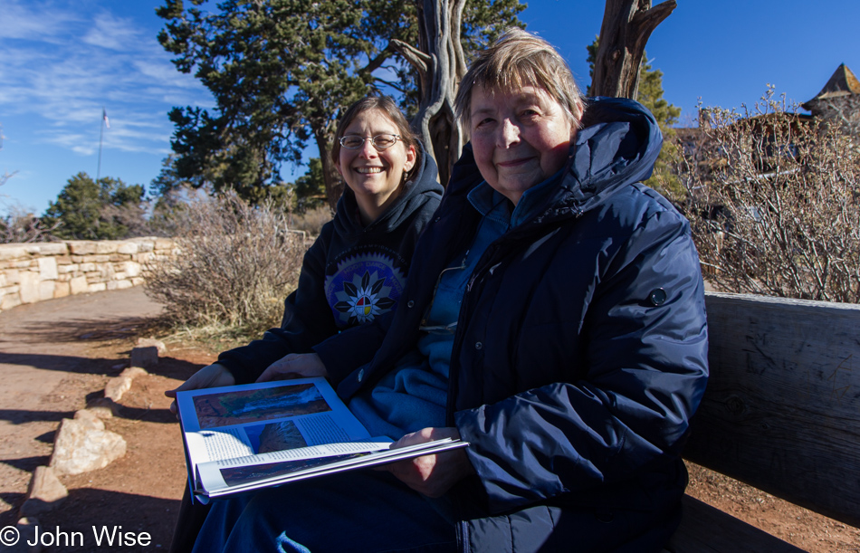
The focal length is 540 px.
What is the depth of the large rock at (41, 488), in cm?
269.5
